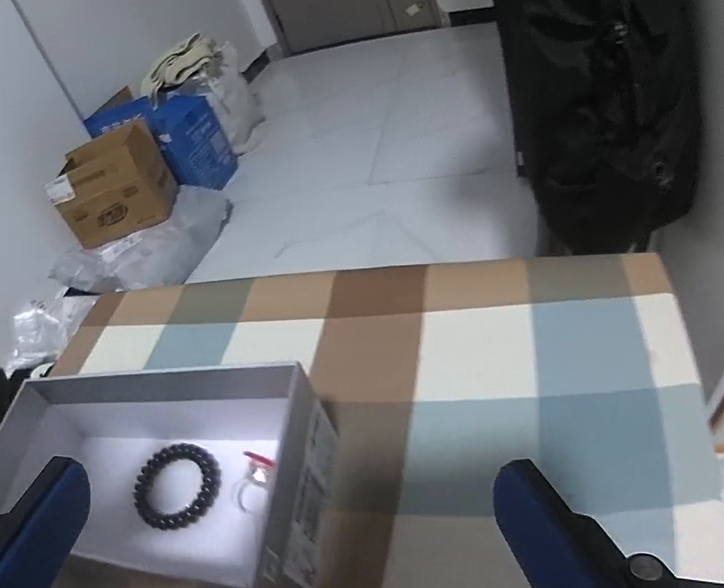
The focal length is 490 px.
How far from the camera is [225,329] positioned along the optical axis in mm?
320

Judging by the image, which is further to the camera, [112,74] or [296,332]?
[112,74]

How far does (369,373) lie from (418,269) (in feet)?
0.28

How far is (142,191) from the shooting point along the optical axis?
3.355ft

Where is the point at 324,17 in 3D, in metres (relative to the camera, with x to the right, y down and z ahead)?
(-0.143, -1.386, 2.170)

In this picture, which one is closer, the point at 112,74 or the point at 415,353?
the point at 415,353

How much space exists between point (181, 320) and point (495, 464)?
0.787 ft

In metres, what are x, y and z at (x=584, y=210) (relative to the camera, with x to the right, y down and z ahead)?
(0.210, -0.079, 0.422)

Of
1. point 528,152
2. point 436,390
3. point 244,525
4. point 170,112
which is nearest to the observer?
point 244,525

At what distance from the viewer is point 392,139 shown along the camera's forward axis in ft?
4.44

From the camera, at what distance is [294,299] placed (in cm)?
32.4

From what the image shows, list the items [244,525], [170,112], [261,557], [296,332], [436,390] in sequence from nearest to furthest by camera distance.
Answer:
[261,557]
[244,525]
[436,390]
[296,332]
[170,112]

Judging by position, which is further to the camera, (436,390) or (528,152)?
(528,152)

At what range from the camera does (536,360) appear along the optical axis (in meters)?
0.24

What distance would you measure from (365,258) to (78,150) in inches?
31.56

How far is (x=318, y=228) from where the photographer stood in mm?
1127

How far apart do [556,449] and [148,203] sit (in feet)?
3.48

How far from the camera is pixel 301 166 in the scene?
1.37 m

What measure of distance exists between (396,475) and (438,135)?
4.069 ft

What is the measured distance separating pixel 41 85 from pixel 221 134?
1.838ft

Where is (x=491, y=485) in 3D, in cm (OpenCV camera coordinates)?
(5.9, 8.3, 19.9)

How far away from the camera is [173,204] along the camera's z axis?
1.11m

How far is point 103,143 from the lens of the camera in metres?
1.07
